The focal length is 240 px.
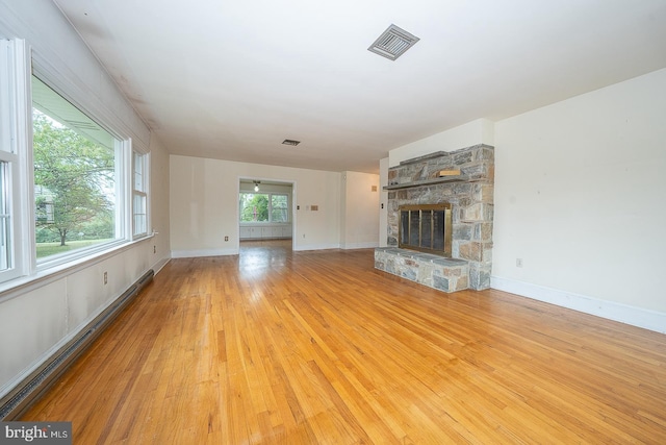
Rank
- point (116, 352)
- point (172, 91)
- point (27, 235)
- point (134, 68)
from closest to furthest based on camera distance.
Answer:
point (27, 235) < point (116, 352) < point (134, 68) < point (172, 91)

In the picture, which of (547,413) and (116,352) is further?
(116,352)

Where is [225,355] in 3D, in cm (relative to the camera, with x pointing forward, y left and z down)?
(180, 82, 102)

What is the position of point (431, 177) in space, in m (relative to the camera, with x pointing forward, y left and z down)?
(3.98, -1.66, -0.76)

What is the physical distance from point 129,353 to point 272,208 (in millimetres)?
8420

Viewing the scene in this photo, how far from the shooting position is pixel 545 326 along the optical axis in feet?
7.64

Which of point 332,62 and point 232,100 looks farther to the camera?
point 232,100

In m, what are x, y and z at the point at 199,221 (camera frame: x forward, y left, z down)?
(5.92, 3.36, -0.03)

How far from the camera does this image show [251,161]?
6094mm

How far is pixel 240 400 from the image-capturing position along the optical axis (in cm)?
137

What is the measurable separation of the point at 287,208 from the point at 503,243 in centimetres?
821

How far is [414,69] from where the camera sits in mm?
2211

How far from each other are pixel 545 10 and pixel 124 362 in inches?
150

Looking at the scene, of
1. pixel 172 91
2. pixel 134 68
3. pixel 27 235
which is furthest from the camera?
pixel 172 91

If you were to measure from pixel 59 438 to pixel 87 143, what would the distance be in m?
2.29

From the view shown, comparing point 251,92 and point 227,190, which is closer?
point 251,92

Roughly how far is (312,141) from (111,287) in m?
3.52

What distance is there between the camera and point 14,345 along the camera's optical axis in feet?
4.19

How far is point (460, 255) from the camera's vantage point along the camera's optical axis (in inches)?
144

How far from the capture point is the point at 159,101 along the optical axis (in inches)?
115

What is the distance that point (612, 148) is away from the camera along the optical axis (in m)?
2.51

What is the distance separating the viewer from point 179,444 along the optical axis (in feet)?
3.55

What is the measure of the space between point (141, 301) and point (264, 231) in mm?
7027
